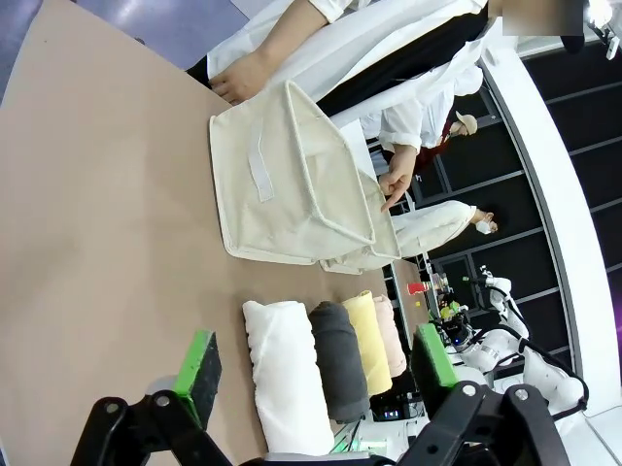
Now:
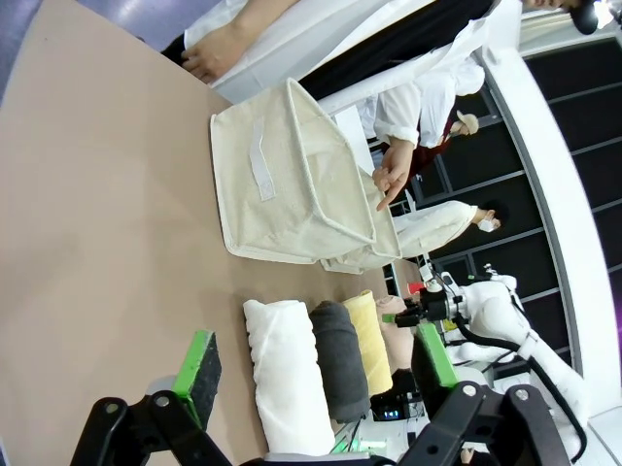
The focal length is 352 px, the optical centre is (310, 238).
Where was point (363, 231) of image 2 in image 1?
[362, 232]
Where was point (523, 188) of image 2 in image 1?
[522, 188]
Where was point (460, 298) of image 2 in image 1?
moved
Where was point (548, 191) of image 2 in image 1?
[547, 191]
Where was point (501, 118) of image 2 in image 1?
[501, 119]
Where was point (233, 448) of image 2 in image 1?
[233, 448]
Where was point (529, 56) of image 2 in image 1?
[527, 57]
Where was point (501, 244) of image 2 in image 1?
[500, 244]
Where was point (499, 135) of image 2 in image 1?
[498, 135]
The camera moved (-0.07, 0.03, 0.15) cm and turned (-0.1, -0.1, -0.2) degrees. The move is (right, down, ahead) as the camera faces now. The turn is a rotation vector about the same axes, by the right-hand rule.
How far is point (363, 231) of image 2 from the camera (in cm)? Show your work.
In image 1: (362, 232)
Lens distortion: small
Without the rotation = (362, 232) rotated by (0.1, 0.1, 0.2) degrees = (363, 232)
Shift in y = 232 - 231 = 1 px, too small to triangulate
Depth ≈ 65.8 cm
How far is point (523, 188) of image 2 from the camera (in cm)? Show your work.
In image 1: (522, 188)
Lens distortion: too large to triangulate
Depth ≈ 352.8 cm
